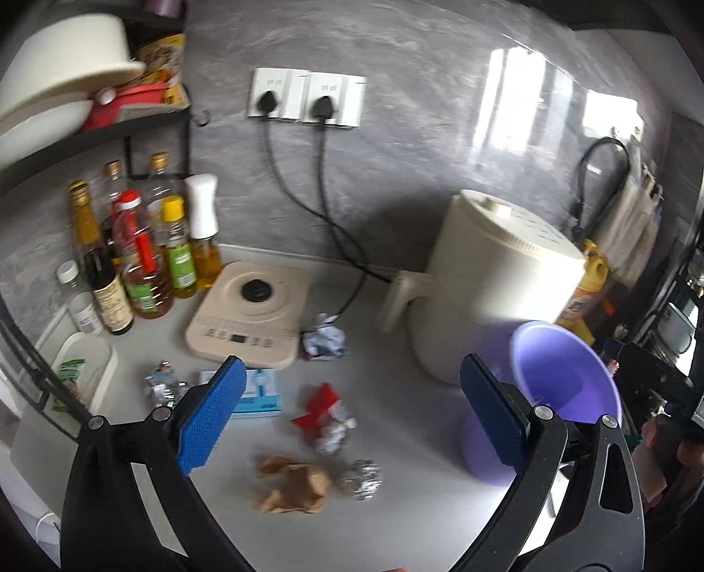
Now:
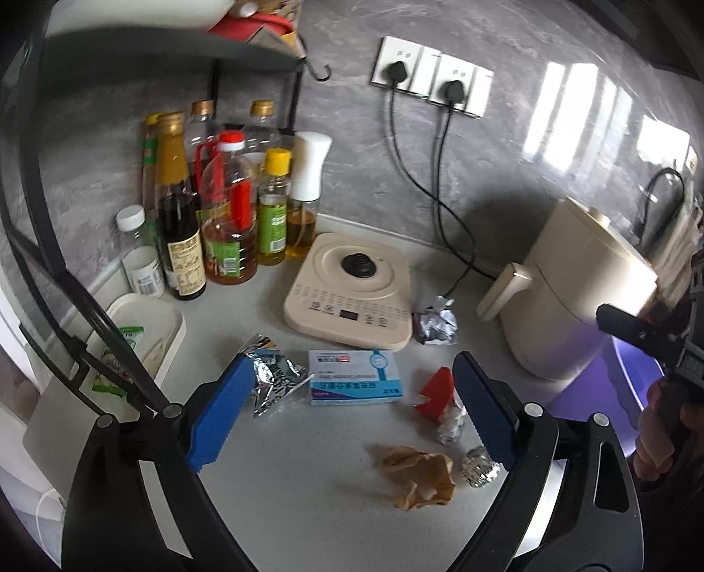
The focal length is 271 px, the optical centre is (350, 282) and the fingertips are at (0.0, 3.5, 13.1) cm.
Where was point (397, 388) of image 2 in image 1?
[274, 403]
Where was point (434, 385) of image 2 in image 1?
[316, 400]
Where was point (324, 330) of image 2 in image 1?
[215, 354]
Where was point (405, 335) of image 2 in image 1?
[288, 353]
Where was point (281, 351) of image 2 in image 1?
[173, 373]
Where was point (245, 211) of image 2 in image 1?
[148, 256]
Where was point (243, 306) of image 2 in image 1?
[161, 336]
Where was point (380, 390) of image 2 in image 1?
[258, 405]
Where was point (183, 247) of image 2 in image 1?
[106, 292]
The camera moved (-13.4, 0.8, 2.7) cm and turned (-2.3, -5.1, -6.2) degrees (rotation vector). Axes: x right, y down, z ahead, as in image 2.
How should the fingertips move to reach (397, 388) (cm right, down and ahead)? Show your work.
Same point in image 1: (274, 403)
Lens distortion: too large to triangulate
Estimated depth ≈ 28.4 cm
Right of the camera ≈ 5.2 cm
Down from the camera ≈ 11.9 cm
From the fingertips = (right, down, depth) - fingertips = (5.2, 11.9, 28.4) - (0.0, 3.5, 13.1) = (5.2, 8.4, 15.3) cm
Between the fingers? no
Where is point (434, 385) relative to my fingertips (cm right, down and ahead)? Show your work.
Same point in image 1: (316, 400)
Lens distortion: too large to triangulate
Estimated depth ≈ 30.1 cm
Right of the camera ≈ 10.2 cm
Down from the camera ≈ 12.5 cm
From the fingertips = (right, down, depth) - fingertips = (10.2, 12.5, 30.1) - (0.0, 3.5, 13.1) = (10.2, 9.0, 17.0) cm
Between the fingers? no
